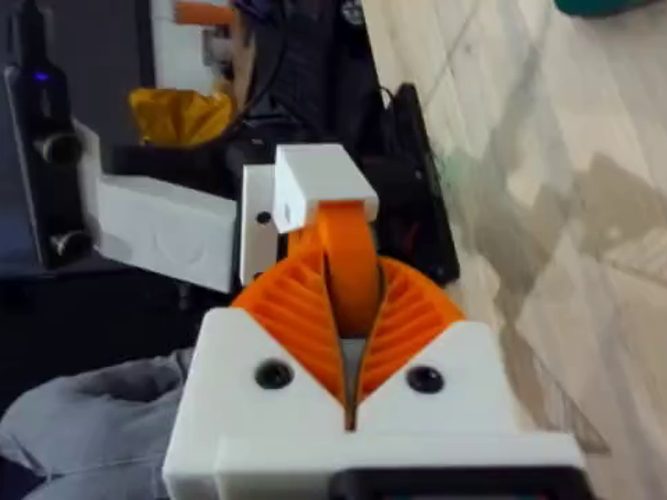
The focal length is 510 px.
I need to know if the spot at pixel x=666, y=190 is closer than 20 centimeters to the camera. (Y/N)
N

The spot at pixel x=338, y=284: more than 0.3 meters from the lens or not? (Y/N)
N

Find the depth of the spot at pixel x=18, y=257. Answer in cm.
191.1 centimeters

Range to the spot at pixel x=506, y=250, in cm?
37.3 centimeters

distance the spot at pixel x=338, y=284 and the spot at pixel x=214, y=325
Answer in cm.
4.7 centimeters

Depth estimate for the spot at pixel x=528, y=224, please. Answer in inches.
13.7 inches

